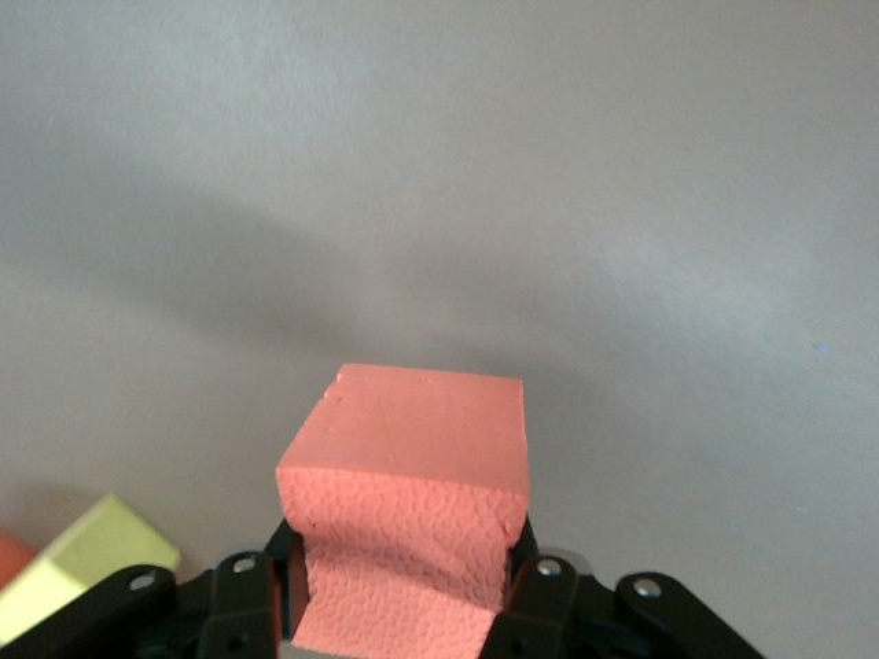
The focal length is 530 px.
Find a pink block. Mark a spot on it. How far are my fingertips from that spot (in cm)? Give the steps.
Where the fingertips would meet: at (410, 536), depth ≈ 16.4 cm
Pink block: at (404, 470), depth ≈ 12.8 cm
Forward = object depth - fingertip depth = 12.8 - 16.4 = -3.6 cm
Right of the fingertips ≈ 0.1 cm
Down from the fingertips ≈ -3.0 cm
Total distance = √(forward² + right² + down²) = √((-3.6)² + 0.1² + (-3.0)²) = 4.7 cm
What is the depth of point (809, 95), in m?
0.293
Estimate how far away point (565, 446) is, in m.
0.345
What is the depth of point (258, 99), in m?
0.280
